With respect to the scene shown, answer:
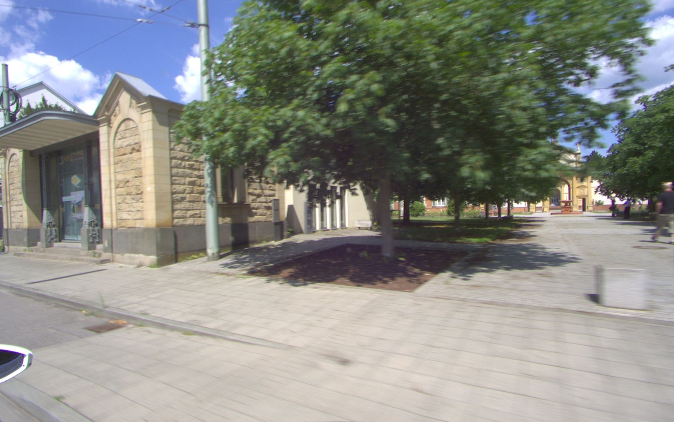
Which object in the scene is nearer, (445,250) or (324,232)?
(445,250)

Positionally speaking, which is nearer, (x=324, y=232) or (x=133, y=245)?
(x=133, y=245)

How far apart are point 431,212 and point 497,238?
34.9m

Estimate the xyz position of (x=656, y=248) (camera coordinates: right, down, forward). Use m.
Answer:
(9.12, 0.85, 9.83)

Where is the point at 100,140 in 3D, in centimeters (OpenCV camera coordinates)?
(-742, -232, 1082)

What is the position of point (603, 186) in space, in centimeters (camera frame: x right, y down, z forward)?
(2550, -287, 3297)

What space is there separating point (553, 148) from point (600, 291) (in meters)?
2.44

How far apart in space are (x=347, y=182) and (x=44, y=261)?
11264 millimetres

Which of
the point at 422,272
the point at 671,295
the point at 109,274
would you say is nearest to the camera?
the point at 671,295

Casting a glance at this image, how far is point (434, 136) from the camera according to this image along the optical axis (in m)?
6.07

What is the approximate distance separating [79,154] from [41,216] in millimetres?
3748

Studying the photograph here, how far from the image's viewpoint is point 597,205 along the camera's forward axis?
2567 inches

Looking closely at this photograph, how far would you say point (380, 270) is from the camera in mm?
7570

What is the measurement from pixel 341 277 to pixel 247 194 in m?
6.47

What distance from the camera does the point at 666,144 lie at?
1790 cm

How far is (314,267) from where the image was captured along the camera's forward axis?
335 inches

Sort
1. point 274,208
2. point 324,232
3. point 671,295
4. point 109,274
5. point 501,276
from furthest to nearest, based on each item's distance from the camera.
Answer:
point 324,232 → point 274,208 → point 109,274 → point 501,276 → point 671,295

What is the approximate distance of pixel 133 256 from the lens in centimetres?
1015

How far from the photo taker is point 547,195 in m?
6.41

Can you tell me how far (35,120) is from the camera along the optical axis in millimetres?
10462

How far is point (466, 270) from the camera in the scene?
745cm

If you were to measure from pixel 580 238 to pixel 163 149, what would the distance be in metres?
15.0

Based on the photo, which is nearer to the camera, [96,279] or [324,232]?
[96,279]
